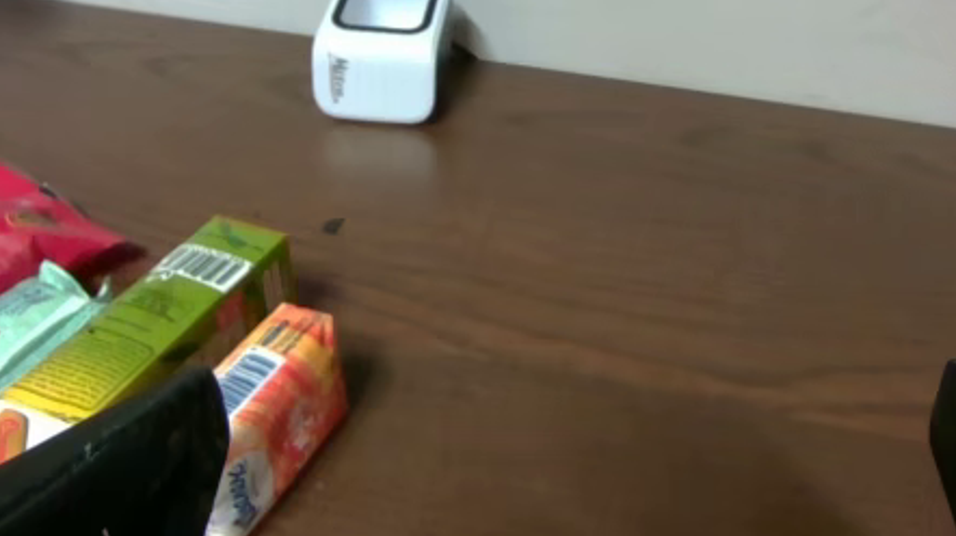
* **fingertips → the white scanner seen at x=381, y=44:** 42.9 cm
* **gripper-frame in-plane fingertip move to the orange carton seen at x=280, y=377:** left 10.0 cm, down 9.2 cm
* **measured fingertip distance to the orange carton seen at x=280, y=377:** 17.9 cm
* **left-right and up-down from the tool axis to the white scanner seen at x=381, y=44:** left 13.2 cm, down 5.0 cm
